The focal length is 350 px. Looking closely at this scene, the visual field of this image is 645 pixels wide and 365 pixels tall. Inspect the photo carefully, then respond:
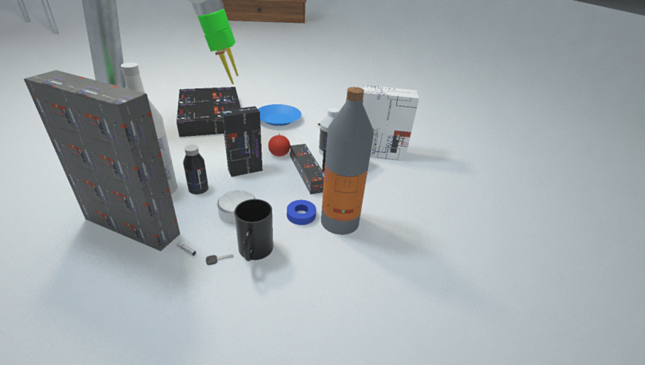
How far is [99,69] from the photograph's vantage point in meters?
0.851

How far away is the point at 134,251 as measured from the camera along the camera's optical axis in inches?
26.99

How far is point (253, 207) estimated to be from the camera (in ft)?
2.278

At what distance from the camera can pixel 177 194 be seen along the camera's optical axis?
840mm

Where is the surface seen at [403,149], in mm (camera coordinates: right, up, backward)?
(235, 96, -1009)

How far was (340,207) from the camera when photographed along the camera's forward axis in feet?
2.348

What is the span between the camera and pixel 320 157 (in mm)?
1019

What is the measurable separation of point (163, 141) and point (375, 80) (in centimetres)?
110.7

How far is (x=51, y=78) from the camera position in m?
0.579

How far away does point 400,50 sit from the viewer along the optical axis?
209.1cm

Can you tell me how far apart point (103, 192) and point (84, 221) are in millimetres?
143

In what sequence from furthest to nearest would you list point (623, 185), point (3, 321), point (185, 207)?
point (623, 185), point (185, 207), point (3, 321)

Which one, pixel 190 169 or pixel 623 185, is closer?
pixel 190 169

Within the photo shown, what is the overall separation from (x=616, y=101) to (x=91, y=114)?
201.0cm

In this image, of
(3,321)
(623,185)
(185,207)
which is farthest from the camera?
(623,185)

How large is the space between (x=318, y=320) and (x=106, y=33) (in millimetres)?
796

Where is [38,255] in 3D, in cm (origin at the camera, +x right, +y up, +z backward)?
(-54.1, -14.0, -66.2)

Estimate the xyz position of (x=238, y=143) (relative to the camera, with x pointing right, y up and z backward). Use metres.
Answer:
(-0.209, 0.098, -0.866)

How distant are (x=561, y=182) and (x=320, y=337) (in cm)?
84.8

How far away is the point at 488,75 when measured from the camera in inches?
70.30

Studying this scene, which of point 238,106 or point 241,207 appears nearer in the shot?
point 241,207

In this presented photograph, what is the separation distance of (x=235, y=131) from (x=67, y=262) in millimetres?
429
